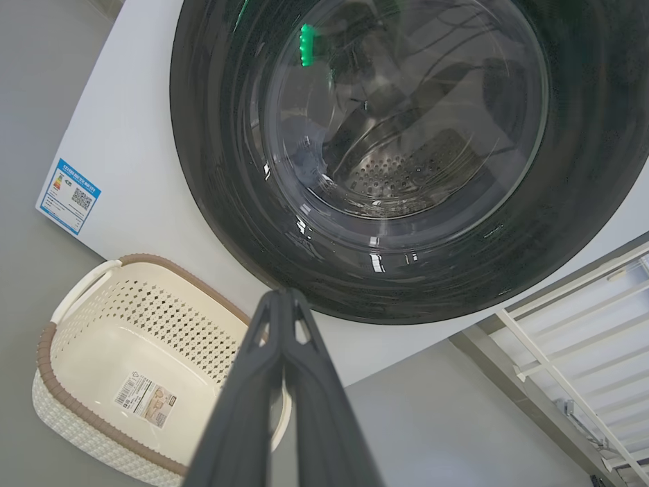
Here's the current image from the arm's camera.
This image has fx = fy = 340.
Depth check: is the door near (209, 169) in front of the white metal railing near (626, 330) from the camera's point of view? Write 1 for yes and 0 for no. 1
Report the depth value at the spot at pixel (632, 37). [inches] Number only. 10.8
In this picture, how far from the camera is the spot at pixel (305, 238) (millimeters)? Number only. 417
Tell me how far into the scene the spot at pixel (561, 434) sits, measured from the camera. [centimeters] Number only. 152.6
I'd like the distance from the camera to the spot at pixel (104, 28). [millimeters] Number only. 789
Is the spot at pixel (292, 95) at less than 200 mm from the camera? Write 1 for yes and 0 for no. 0
